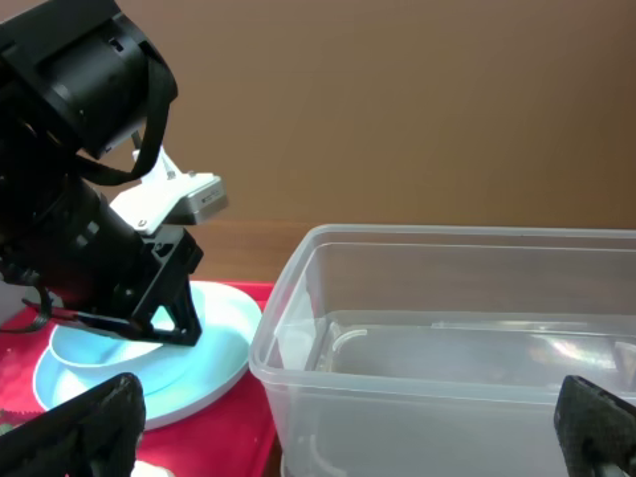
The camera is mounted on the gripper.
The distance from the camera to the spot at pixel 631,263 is 33 cm.
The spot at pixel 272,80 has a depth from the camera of 56 cm.
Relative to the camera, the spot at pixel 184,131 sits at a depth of 62 cm.
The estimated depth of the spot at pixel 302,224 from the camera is 64 cm.
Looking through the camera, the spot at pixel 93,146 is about 22 cm away.
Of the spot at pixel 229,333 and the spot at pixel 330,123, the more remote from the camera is the spot at pixel 330,123.
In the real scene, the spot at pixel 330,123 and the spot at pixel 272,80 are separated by 9 cm, point to point.
